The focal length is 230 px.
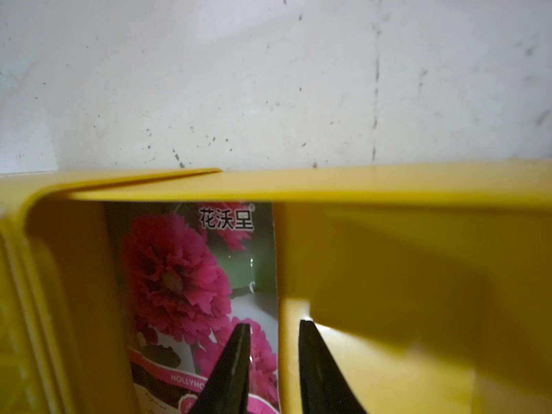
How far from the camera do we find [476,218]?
73 millimetres

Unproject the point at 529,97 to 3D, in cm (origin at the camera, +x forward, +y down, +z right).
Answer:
(6.3, -2.8, 6.9)

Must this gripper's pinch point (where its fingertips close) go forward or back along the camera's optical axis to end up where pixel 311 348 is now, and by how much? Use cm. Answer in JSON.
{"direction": "back", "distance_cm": 1.8}

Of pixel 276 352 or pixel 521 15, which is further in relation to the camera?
pixel 276 352

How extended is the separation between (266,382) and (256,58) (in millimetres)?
139

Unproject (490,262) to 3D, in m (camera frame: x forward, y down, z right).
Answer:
(0.074, 0.016, 0.068)

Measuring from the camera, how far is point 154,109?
131 mm

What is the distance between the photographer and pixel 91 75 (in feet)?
0.500

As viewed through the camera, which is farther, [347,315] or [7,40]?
[7,40]

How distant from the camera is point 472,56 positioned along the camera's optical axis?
0.219 feet

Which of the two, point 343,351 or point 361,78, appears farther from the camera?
point 343,351

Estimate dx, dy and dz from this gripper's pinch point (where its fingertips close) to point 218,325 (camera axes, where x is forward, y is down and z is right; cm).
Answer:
(2.1, 0.7, -2.8)

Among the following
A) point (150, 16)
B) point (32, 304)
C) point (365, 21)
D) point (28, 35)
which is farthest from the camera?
point (28, 35)

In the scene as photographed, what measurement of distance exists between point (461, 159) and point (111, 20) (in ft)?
0.619

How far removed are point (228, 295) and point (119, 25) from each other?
0.508 feet

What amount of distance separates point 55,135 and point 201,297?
19.5 centimetres

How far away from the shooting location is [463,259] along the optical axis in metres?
0.077

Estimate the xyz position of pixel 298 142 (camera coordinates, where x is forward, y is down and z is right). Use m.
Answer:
(0.096, -0.025, 0.009)

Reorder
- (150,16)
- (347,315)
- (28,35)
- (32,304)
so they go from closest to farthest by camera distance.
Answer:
1. (32,304)
2. (347,315)
3. (150,16)
4. (28,35)

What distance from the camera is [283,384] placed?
113 millimetres

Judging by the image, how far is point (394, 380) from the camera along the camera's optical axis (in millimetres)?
96

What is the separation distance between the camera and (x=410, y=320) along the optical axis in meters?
0.088

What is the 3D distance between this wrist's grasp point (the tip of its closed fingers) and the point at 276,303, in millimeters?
13

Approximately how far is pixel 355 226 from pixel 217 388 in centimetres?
6.6

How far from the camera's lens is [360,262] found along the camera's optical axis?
0.091 m

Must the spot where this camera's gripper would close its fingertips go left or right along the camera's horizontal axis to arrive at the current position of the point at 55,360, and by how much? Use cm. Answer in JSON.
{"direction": "left", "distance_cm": 5.4}
